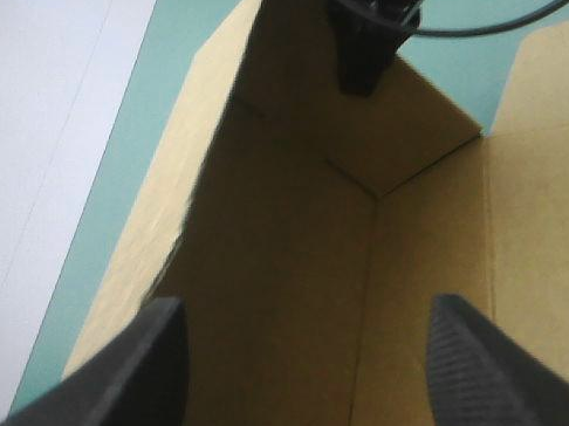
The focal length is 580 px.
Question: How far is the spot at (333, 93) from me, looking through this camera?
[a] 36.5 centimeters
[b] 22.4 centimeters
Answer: a

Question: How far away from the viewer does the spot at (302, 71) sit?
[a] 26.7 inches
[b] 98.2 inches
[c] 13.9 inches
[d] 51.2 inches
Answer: c

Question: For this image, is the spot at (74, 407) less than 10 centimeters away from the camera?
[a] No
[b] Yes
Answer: b

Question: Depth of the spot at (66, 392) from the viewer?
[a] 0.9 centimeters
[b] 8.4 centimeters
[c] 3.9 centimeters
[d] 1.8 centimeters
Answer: b

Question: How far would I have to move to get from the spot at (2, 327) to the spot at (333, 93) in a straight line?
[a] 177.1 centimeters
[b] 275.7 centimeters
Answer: a

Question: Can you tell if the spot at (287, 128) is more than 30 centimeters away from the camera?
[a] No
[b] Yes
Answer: b

